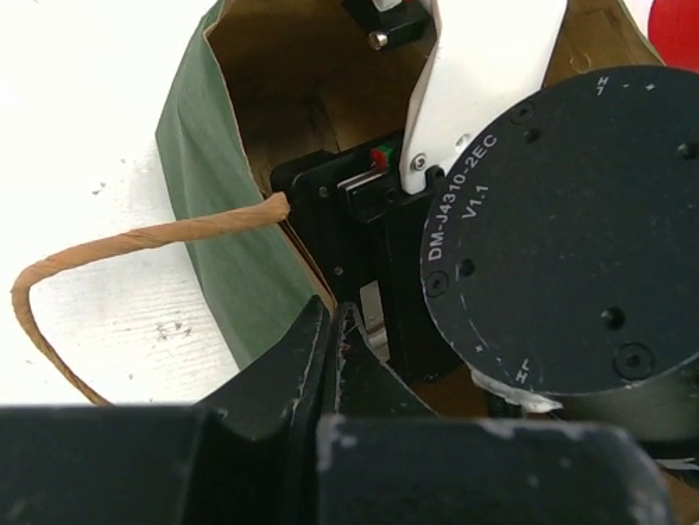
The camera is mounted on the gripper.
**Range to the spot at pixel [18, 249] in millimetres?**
330 mm.

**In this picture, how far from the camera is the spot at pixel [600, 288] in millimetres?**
93 mm.

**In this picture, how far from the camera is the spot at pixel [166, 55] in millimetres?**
347 mm.

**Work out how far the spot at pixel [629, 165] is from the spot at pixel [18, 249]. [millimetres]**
342 mm.

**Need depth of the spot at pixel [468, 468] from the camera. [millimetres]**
32 mm.

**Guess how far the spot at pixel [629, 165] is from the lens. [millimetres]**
98 mm.

